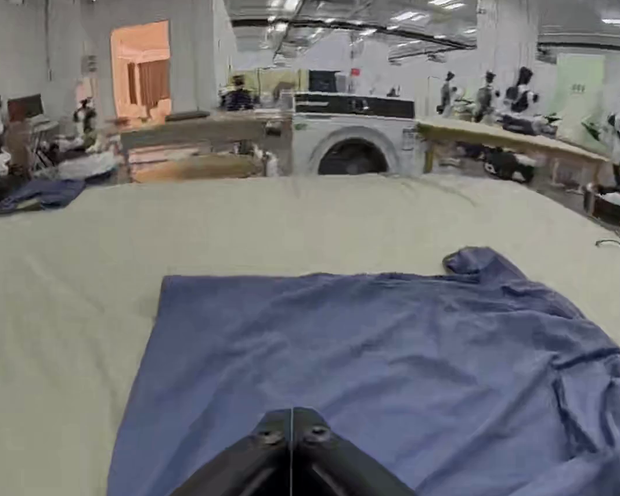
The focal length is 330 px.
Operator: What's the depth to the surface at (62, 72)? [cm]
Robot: 402.1 cm
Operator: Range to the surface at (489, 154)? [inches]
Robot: 163.2 in
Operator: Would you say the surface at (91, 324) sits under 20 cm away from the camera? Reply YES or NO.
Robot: NO
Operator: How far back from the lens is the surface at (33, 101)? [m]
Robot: 3.576 m
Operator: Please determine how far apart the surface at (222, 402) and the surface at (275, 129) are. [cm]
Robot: 140.8 cm
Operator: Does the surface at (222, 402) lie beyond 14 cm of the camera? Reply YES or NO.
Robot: YES
